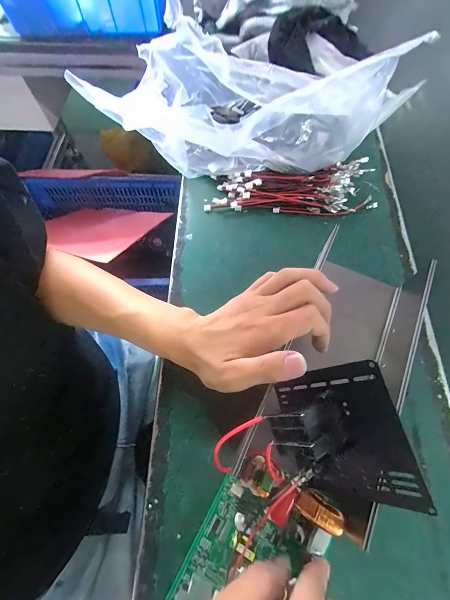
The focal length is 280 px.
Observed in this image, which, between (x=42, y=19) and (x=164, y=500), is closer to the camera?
(x=164, y=500)

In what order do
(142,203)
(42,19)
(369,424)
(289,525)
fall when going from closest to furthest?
1. (369,424)
2. (289,525)
3. (42,19)
4. (142,203)

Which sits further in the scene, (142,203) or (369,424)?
(142,203)

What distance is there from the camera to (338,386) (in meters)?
0.197

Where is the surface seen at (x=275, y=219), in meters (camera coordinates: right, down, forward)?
(0.064, -0.103, 0.365)

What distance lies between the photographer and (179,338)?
0.264 m

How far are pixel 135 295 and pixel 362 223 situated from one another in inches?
11.37

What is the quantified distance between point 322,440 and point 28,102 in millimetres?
911

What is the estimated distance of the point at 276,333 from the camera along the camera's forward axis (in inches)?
8.87

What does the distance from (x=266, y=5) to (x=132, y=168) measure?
0.847m

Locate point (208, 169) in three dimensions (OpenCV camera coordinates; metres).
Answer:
(-0.021, -0.169, 0.368)

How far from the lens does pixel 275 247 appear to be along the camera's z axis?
351 millimetres

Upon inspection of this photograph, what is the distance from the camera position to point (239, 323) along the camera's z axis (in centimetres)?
24.1

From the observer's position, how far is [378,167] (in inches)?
15.09

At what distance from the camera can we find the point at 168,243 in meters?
0.903

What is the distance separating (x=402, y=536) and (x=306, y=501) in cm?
9.4

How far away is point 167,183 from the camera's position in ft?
3.385

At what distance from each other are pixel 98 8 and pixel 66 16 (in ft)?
0.195

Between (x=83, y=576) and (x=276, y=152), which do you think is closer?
(x=276, y=152)

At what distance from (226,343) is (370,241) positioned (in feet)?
0.769

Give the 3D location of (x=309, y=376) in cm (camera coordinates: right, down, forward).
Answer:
(6.5, 5.9, 21.9)

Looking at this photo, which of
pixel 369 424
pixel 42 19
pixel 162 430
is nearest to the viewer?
pixel 369 424

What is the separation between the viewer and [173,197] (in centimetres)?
103.0
